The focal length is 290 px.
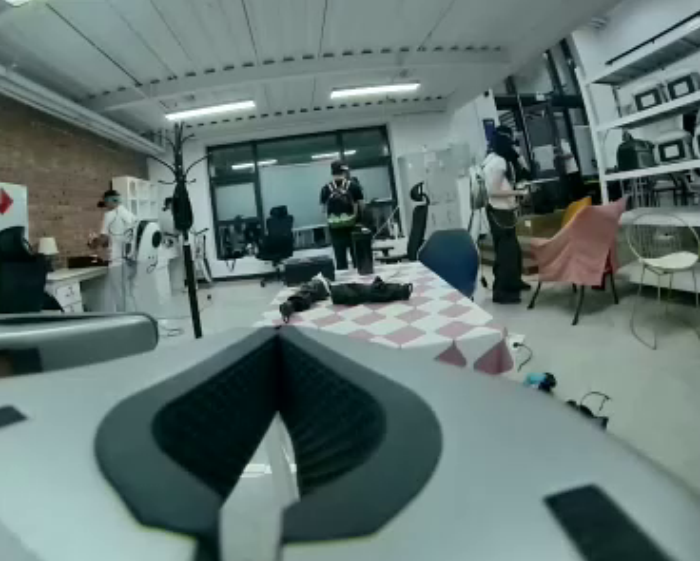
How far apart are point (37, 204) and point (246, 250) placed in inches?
125.30

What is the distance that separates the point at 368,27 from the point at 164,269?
4.280m

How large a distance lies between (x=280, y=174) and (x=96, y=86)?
122.37 inches

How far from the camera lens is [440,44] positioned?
275.7 cm

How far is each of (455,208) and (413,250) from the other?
2697 mm

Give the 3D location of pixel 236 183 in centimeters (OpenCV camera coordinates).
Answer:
(-189.2, -158.1, 436.4)

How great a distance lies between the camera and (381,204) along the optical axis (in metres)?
4.935

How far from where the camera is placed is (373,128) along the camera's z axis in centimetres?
459.6

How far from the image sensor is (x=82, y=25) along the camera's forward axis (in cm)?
105.4

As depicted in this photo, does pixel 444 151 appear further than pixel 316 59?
Yes

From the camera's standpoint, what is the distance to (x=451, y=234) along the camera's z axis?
2153mm

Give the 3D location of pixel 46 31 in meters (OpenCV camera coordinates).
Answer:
(-2.456, -1.869, 0.898)

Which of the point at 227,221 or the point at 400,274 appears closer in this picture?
the point at 400,274

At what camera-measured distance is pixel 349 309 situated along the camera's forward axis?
901 millimetres

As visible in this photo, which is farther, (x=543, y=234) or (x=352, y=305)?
(x=543, y=234)

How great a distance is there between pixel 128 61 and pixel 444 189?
4896 mm

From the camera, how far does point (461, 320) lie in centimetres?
71.8

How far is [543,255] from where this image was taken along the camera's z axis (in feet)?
7.551

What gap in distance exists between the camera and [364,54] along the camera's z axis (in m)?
2.734

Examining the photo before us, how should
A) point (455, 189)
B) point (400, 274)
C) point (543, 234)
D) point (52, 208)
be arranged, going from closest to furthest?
point (400, 274) < point (52, 208) < point (543, 234) < point (455, 189)

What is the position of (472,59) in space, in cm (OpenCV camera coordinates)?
(177.5, -270.1, 298.9)

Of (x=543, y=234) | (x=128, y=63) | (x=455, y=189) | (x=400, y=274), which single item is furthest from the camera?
(x=455, y=189)

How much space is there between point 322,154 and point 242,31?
2719 millimetres
